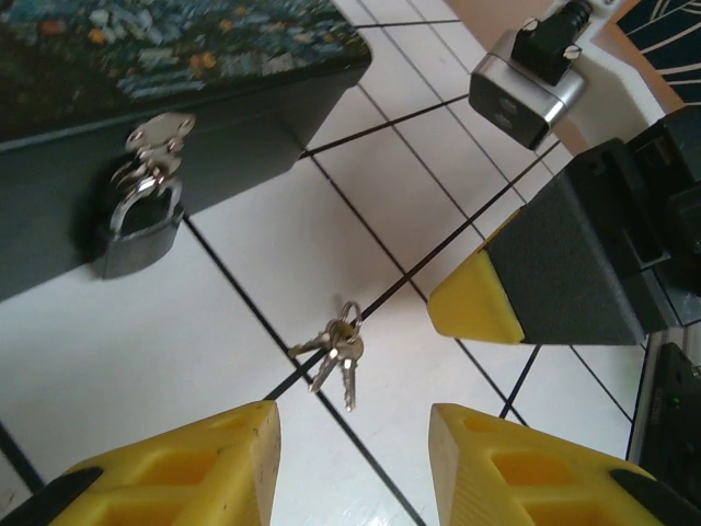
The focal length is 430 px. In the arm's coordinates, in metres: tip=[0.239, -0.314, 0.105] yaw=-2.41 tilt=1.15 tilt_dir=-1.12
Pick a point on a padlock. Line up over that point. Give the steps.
Padlock: at (137, 236)
Where the gripper would land: (214, 481)
Error right in the picture ≈ -0.053 m
Error up in the picture ≈ 0.072 m
Picture right, in the arm's axes = (cos(yaw), sin(yaw)) = (cos(-2.41), sin(-2.41)) = (-0.744, -0.668)
Picture up, in the arm's axes = (-sin(yaw), cos(yaw)) = (0.668, -0.744)
Move = error right × picture right + error up × picture up = -0.053 × (-0.744, -0.668) + 0.072 × (0.668, -0.744) = (0.088, -0.018) m
New position = tip + move = (0.239, -0.314) + (0.088, -0.018) = (0.327, -0.332) m
Length of the move = √(0.088² + (-0.018)²) = 0.090 m
Lined up to begin with (within 0.02 m)? 0.090 ≥ 0.02, so no
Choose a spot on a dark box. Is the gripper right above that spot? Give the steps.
Dark box: at (261, 68)
Where the gripper would land: (214, 481)
Error right in the picture ≈ -0.033 m, after correcting for the viewing angle (in raw pixels, the point is right of the landing spot)
Error up in the picture ≈ 0.120 m
Picture right, in the arm's axes = (cos(yaw), sin(yaw)) = (cos(-2.41), sin(-2.41)) = (-0.744, -0.668)
Picture up, in the arm's axes = (-sin(yaw), cos(yaw)) = (0.668, -0.744)
Move = error right × picture right + error up × picture up = -0.033 × (-0.744, -0.668) + 0.120 × (0.668, -0.744) = (0.105, -0.067) m
New position = tip + move = (0.239, -0.314) + (0.105, -0.067) = (0.344, -0.381) m
Length of the move = √(0.105² + (-0.067)²) = 0.125 m
Lined up (within 0.02 m)? 0.125 ≥ 0.02, so no
